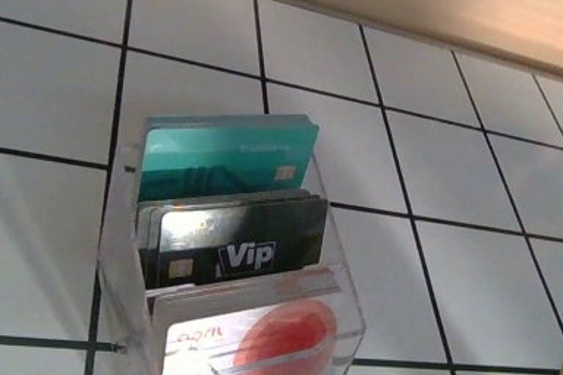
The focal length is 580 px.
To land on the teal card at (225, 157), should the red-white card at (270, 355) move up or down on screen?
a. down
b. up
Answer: b. up
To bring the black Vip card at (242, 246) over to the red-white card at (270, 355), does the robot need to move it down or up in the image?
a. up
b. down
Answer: b. down
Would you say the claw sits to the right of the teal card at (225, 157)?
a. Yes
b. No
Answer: a. Yes
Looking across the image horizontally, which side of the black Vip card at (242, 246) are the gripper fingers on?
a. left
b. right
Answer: b. right
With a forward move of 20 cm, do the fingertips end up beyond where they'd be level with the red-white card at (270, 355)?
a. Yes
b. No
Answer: a. Yes
